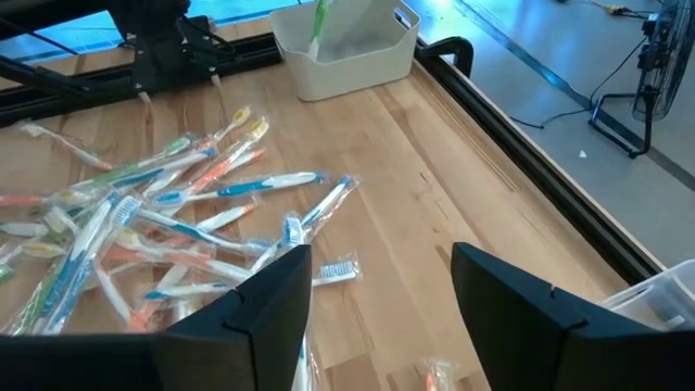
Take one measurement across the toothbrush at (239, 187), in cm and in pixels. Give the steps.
True size ≈ 18.4 cm
Edge pixels: (152, 202), (325, 174)
Size in pixels = √((325 - 152)² + (202 - 174)²) = 175 px
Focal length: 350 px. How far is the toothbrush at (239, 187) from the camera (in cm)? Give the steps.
Distance = focal length · true size / size in pixels = 350 · 18.4 / 175 = 36.8 cm
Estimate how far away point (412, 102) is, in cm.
49.2
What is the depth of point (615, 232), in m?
0.329
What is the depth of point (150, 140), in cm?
46.3
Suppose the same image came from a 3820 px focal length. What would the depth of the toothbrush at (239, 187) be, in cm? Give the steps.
Distance = focal length · true size / size in pixels = 3820 · 18.4 / 175 = 401.6 cm
